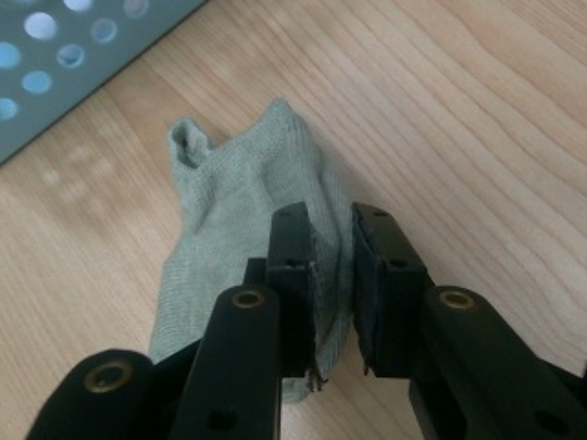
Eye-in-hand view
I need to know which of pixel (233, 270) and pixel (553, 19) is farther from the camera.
pixel (553, 19)
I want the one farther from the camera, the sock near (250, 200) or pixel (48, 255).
pixel (48, 255)
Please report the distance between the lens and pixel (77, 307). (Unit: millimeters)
140 mm
